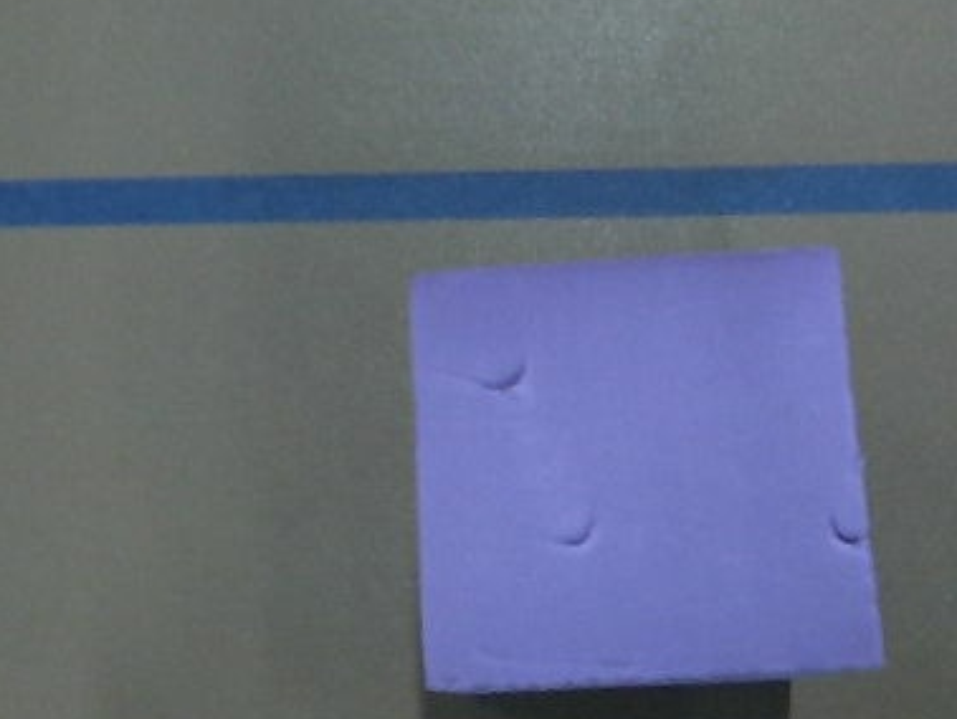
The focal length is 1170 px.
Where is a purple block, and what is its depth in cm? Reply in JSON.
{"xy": [641, 464], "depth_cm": 16.0}
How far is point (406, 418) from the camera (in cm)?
22.5
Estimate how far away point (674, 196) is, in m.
0.23
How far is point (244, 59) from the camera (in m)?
0.24
